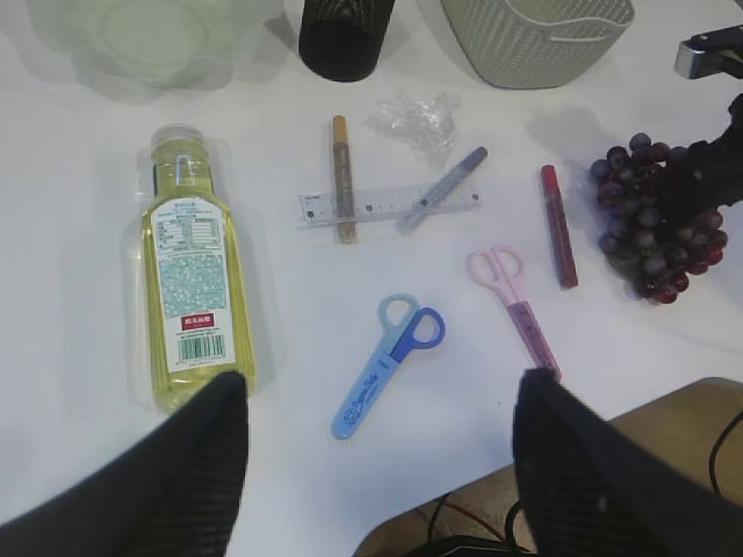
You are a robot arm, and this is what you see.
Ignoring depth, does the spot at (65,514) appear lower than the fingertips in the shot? yes
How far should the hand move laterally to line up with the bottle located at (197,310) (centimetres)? 11 centimetres to the left
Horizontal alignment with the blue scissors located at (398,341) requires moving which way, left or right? right
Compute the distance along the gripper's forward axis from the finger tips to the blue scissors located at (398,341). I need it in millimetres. 274 millimetres
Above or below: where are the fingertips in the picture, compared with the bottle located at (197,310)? below
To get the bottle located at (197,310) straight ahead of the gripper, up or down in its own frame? down
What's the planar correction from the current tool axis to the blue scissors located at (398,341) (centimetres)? 2 centimetres to the right; 14 centimetres down
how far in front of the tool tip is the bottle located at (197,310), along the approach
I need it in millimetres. 207 millimetres
